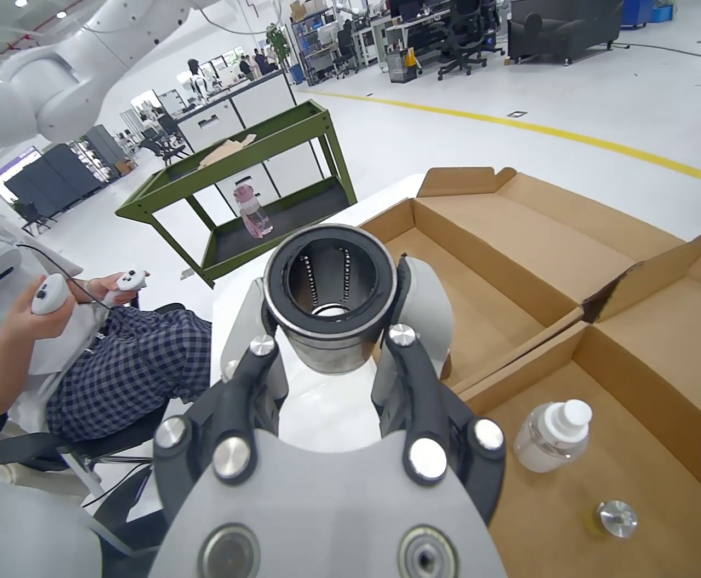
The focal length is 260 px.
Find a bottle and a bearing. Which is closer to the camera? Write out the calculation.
Bottle: pixel (549, 439), depth ~ 16.5 cm
Bearing: pixel (324, 351), depth ~ 10.5 cm
Comparison: 10.5 < 16.5
Closer to the camera: bearing
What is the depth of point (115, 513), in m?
0.552
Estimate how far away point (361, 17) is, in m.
4.495
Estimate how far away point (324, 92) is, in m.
5.088
